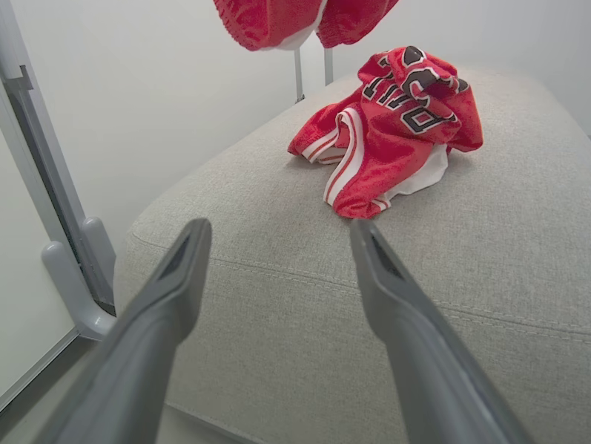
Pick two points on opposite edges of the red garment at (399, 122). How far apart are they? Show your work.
Physical size ≈ 13.7 cm
Edges: (328, 179), (457, 76)
Size in the image = sqrt((457 - 328)^2 + (179 - 76)^2) = 165 px
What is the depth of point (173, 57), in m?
0.780
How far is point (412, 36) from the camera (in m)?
1.152
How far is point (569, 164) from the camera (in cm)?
37.4
